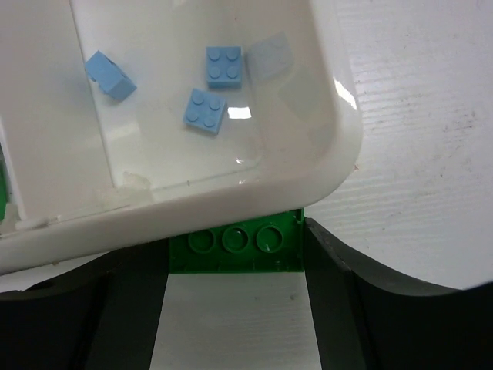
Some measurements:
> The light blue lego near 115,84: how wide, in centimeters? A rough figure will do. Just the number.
1
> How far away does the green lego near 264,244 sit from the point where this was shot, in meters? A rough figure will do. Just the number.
0.13
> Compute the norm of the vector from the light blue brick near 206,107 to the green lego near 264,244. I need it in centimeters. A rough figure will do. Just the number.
7
